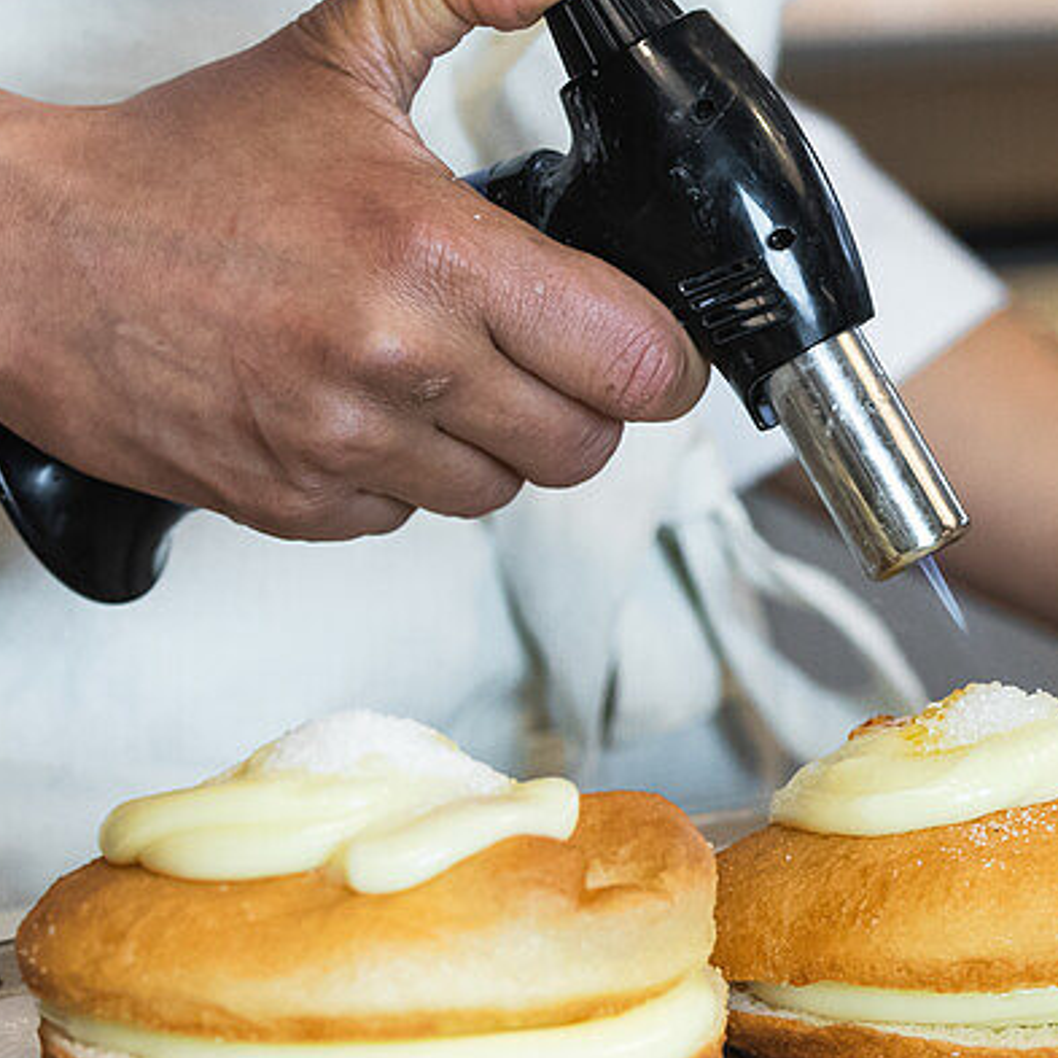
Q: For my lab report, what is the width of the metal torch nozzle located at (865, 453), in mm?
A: 17 mm
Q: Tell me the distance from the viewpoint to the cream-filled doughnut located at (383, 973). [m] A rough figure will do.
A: 0.69 m
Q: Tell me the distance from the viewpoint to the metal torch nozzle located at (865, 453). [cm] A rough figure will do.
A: 75 cm
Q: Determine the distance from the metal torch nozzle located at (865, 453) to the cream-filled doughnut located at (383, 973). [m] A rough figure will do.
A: 0.11 m
